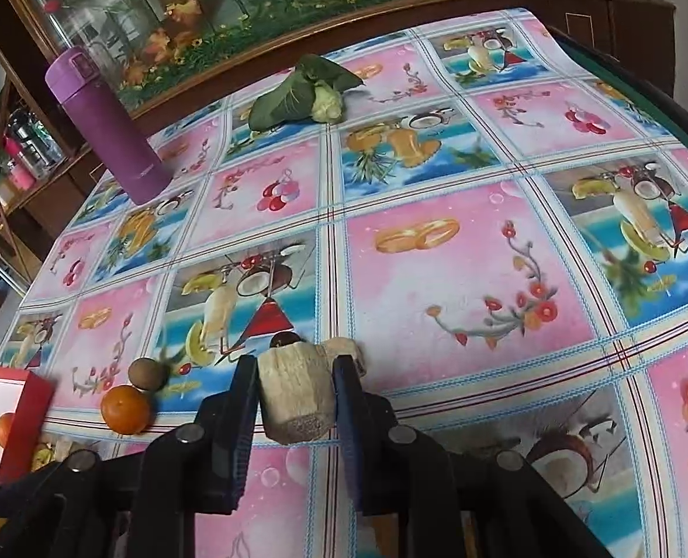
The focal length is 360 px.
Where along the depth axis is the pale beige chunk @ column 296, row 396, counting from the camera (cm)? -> 10.4
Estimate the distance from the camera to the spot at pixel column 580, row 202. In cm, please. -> 19.7
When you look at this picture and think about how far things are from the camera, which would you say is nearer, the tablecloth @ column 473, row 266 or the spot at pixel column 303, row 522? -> spot at pixel column 303, row 522
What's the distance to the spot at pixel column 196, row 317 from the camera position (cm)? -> 23.8
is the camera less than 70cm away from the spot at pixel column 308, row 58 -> Yes.
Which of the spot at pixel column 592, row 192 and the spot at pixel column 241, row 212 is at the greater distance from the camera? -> spot at pixel column 241, row 212
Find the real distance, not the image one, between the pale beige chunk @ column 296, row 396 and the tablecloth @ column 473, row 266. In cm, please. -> 13.3
